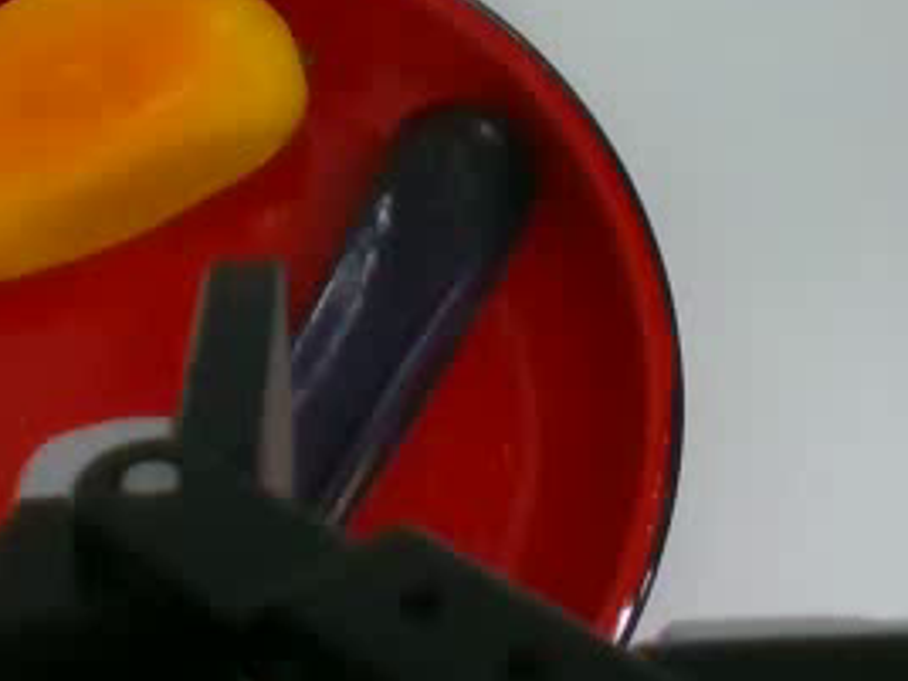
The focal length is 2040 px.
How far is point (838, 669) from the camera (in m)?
0.115
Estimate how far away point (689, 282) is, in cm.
51.7
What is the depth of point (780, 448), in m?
0.503
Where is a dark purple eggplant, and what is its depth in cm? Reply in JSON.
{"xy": [442, 218], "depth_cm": 48.0}
